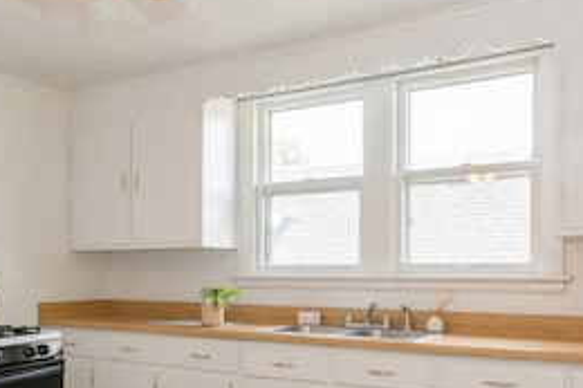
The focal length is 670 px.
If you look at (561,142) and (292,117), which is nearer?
(561,142)

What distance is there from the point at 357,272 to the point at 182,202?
3.60ft

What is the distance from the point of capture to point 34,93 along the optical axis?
422 centimetres

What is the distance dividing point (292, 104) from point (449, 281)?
1404 millimetres

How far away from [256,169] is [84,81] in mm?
1258

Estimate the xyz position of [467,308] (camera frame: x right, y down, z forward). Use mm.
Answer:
(859, 576, 3387)

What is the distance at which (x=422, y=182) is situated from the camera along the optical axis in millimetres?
3636

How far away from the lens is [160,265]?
4381 mm

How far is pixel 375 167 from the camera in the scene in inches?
147

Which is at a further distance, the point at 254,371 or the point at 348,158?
the point at 348,158

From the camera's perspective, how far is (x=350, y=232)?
3.84 m

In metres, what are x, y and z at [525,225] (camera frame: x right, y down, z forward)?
(1.12, 0.16, 3.38)

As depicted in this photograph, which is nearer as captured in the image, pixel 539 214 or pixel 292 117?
pixel 539 214

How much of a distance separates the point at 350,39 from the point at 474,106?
2.34 ft

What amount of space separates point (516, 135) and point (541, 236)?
51 centimetres

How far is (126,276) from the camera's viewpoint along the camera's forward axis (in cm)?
452

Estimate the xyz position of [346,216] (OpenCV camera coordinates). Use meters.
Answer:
(0.30, 0.14, 3.87)

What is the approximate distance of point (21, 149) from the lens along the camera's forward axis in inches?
161

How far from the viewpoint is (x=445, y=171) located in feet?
11.7

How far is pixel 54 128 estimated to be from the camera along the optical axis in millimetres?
4345

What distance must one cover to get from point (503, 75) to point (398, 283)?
116cm
